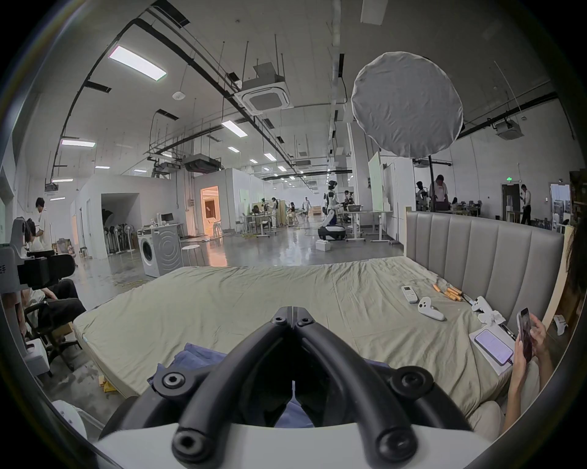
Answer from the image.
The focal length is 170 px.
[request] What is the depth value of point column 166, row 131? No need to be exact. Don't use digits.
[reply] five hundred forty-six centimetres
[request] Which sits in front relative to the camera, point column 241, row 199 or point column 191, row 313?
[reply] point column 191, row 313
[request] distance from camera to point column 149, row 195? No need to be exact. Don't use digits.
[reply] five hundred fifty-nine centimetres
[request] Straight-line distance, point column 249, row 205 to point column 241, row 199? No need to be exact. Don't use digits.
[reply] forty-nine centimetres
